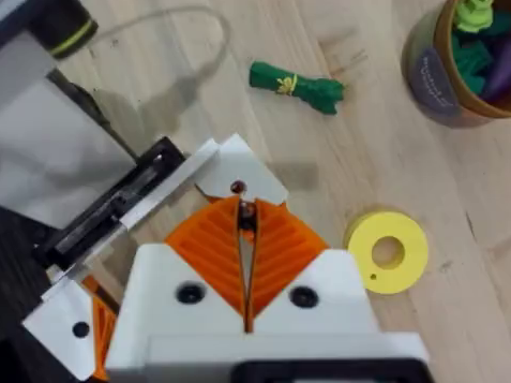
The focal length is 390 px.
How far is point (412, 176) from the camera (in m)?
0.433
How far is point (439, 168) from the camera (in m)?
0.434
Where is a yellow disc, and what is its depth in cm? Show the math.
Position in the image: (388, 277)
Opposite edges: (371, 212), (408, 286)
Size in the image = sqrt((408 - 371)**2 + (286 - 212)**2) = 83 px
True size ~ 9.0 cm
Distance = focal length * true size / size in the image = 390 * 9.0 / 83 = 42.3 cm
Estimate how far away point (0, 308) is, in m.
1.101
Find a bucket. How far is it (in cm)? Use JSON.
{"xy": [446, 98], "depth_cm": 36.5}
